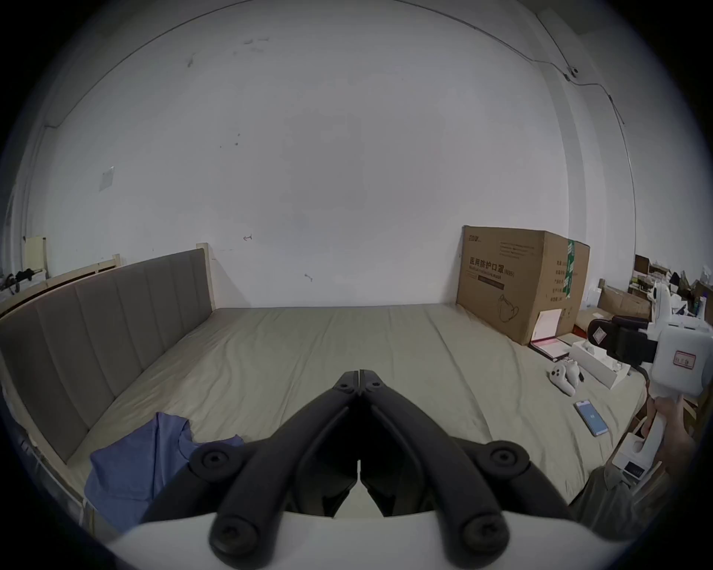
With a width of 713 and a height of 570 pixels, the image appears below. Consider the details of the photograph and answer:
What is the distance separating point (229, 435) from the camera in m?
0.327

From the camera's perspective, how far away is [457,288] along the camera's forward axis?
1272 mm

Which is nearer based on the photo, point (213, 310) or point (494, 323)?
point (494, 323)

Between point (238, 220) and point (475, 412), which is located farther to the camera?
point (238, 220)

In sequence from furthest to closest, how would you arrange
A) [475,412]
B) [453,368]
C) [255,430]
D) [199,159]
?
[199,159], [453,368], [475,412], [255,430]

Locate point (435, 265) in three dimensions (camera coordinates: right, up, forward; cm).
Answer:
(46.7, 12.1, 120.9)

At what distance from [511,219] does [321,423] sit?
1672 mm

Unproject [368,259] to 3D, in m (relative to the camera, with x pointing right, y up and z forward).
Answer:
(0.065, 0.142, 1.142)

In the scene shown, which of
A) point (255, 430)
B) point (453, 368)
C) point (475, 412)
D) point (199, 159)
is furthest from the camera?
point (199, 159)

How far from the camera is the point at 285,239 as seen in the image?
3.443 feet

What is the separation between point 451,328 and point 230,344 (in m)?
0.940

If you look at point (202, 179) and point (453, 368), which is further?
point (202, 179)

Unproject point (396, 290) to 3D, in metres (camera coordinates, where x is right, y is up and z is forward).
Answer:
(0.226, -0.025, 1.208)

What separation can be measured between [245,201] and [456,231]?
1221 mm

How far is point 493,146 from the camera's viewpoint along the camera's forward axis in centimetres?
103.3

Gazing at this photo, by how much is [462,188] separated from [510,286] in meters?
0.669

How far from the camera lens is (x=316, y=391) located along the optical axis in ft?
1.665

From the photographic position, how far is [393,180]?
3.429 ft

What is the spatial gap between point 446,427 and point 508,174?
157.5 cm

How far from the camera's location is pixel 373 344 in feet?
2.497

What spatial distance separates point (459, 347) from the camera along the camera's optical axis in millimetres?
727

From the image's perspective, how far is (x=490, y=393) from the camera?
46.9cm

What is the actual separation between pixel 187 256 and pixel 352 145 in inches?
39.31
